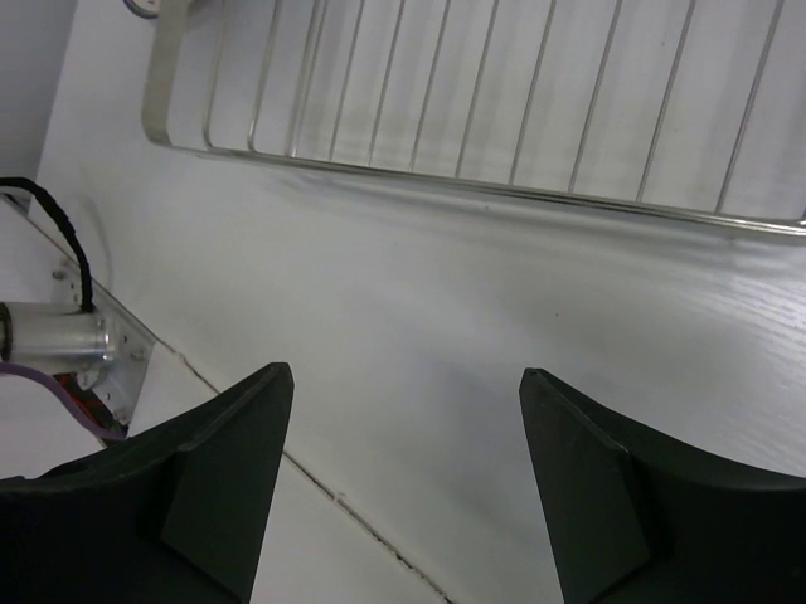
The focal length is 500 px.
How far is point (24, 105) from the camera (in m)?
0.625
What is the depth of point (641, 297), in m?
0.226
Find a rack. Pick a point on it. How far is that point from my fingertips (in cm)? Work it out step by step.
Where the fingertips would meet: at (402, 380), depth: about 14.9 cm
Rack: at (336, 125), depth: about 32.8 cm
Forward = object depth - fingertip depth = 32.8 - 14.9 = 17.9 cm
Right of the fingertips: about -4.7 cm
Down from the fingertips: about -14.3 cm
Distance = sqrt(forward^2 + right^2 + down^2) = sqrt(17.9^2 + (-4.7)^2 + (-14.3)^2) = 23.4 cm
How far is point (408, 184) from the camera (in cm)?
29.8
